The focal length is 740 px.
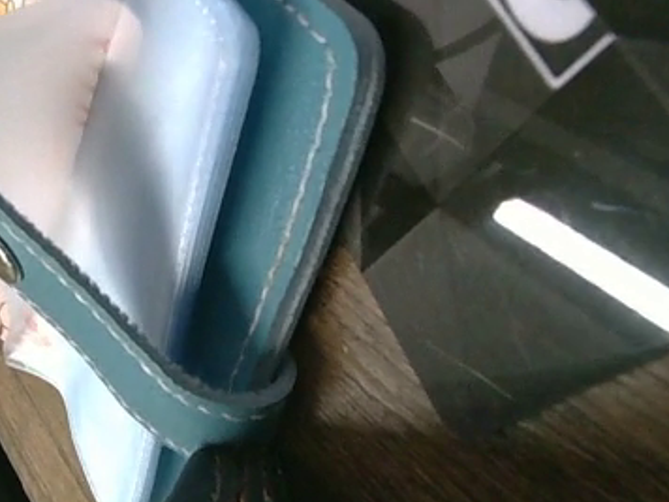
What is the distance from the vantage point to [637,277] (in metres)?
0.055

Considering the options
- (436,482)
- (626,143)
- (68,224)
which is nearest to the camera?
(626,143)

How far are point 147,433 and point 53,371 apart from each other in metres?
0.032

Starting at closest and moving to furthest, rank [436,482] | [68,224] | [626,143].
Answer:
[626,143] → [436,482] → [68,224]

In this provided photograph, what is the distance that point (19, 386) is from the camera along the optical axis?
186 mm

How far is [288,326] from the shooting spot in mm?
82

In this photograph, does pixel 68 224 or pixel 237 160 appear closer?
pixel 237 160

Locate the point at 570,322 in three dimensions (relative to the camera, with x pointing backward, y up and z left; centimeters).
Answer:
(-6.0, -0.6, -1.8)

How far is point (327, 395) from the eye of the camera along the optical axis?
0.086 meters

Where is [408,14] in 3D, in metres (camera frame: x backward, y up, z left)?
(-0.065, 0.021, -0.006)

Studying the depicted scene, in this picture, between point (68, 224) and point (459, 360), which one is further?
point (68, 224)

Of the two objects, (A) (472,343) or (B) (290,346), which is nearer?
(A) (472,343)

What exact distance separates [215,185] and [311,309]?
1.8cm

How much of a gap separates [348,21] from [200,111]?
0.064 ft

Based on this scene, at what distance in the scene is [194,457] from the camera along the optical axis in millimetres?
85

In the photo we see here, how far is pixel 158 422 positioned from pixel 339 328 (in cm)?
2.5

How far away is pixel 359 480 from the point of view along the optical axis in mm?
85

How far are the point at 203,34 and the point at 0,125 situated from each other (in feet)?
0.118

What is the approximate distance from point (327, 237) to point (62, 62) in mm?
43

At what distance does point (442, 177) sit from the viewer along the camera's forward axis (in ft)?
0.217

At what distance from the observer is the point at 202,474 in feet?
0.266

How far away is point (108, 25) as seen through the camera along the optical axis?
0.286ft

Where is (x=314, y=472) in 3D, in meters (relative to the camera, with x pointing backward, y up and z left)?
(-0.091, -0.027, 0.003)
